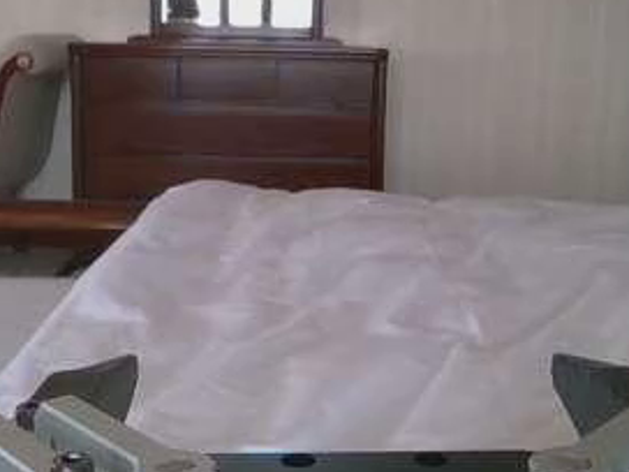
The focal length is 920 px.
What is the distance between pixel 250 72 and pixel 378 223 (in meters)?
1.872

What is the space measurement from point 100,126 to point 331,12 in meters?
1.068

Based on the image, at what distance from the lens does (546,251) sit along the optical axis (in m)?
1.400

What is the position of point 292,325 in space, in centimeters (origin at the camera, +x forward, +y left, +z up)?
(102.8, 2.5, -9.8)

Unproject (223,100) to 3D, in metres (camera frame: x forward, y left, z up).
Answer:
(3.298, 0.333, 0.496)

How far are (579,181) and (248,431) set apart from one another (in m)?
3.354

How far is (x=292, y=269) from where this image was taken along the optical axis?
49.94 inches

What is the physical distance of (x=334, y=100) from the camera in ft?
10.863

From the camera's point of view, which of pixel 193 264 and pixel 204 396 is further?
pixel 193 264

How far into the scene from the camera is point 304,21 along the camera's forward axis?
366.5 cm

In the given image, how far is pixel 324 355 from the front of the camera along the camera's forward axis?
3.078ft

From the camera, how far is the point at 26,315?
5.164ft

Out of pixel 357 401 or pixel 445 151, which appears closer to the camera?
pixel 357 401

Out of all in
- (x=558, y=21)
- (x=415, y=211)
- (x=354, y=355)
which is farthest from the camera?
(x=558, y=21)

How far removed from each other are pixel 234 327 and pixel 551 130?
305.2 cm

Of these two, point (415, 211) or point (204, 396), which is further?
point (415, 211)

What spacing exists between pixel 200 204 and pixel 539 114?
98.58 inches

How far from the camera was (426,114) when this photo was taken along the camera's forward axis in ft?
12.436

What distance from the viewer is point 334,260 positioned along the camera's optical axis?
130.7cm

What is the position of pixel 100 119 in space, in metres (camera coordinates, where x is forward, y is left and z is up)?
(3.300, 0.783, 0.429)

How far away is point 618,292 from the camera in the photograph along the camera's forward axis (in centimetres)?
119.6

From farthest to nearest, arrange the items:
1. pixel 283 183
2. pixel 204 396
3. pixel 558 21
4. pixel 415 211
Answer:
pixel 558 21 → pixel 283 183 → pixel 415 211 → pixel 204 396

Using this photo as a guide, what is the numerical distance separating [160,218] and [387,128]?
2.406 metres
